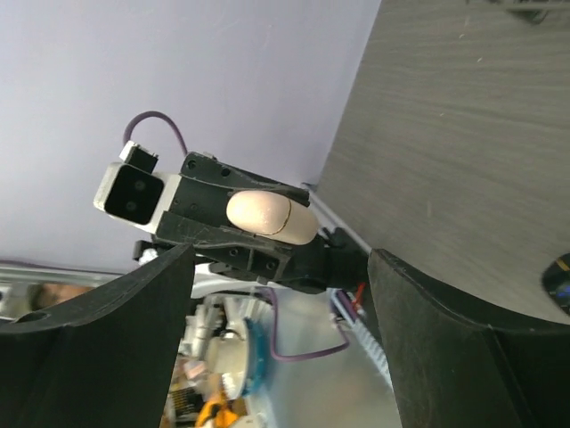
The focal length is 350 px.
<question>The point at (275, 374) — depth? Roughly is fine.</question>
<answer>79cm</answer>
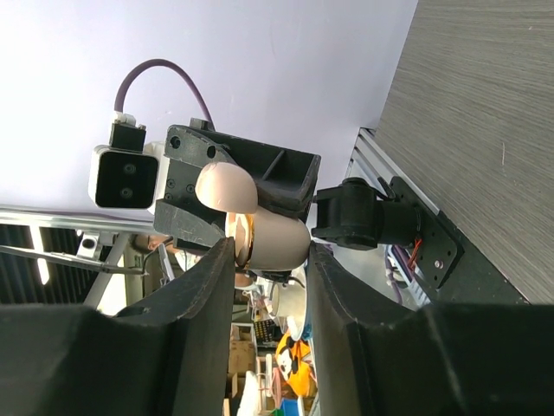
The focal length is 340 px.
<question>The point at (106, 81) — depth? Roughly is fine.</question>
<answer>62cm</answer>
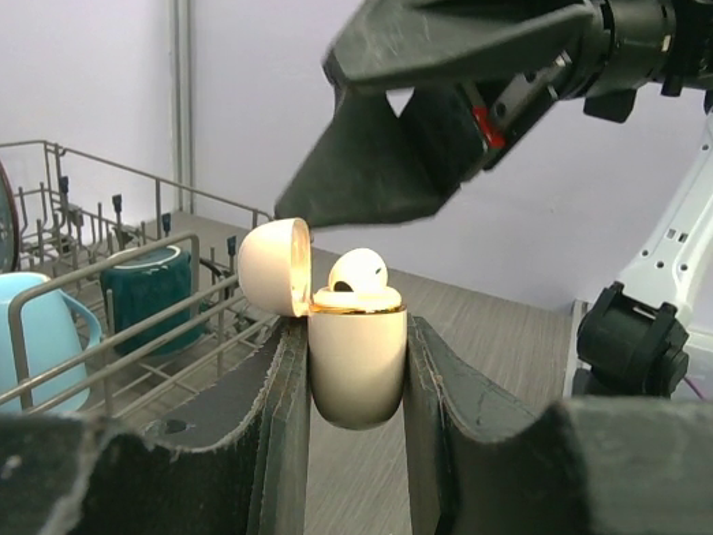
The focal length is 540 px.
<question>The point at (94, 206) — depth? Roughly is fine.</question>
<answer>85cm</answer>
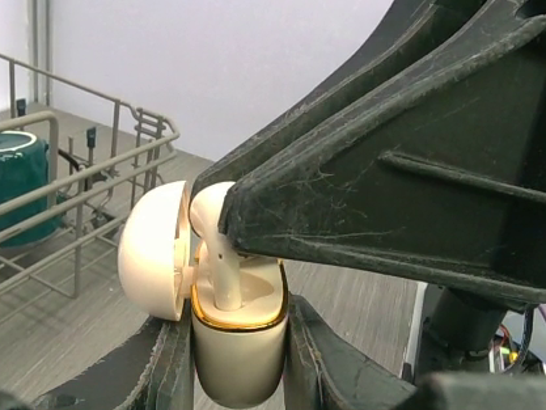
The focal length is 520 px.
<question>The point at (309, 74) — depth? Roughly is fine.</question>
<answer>77cm</answer>
